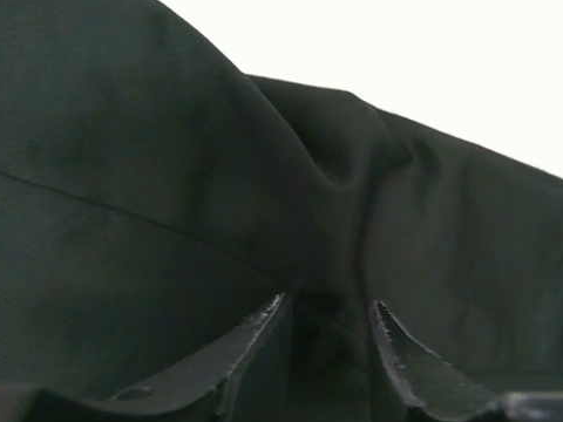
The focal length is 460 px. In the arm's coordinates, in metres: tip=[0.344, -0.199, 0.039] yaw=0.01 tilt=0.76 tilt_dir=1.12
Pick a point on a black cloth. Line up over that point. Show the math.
Black cloth: at (158, 189)
Going straight down, the gripper lands at: (313, 297)
Gap right in the image: about -0.048 m
Gap up in the image: about 0.038 m
Image right, in the arm's axes = (cos(yaw), sin(yaw)) = (cos(0.01), sin(0.01)) = (1.000, 0.010)
Image up, in the arm's axes = (-sin(yaw), cos(yaw)) = (-0.010, 1.000)
Move = gap right * image right + gap up * image up = -0.048 * (1.000, 0.010) + 0.038 * (-0.010, 1.000) = (-0.048, 0.038) m
Goal = tip + move = (0.344, -0.199) + (-0.048, 0.038) = (0.296, -0.161) m
Length of the move = sqrt((-0.048)^2 + 0.038^2) = 0.061 m
Already lined up (within 0.02 m)? 0.061 >= 0.02, so no
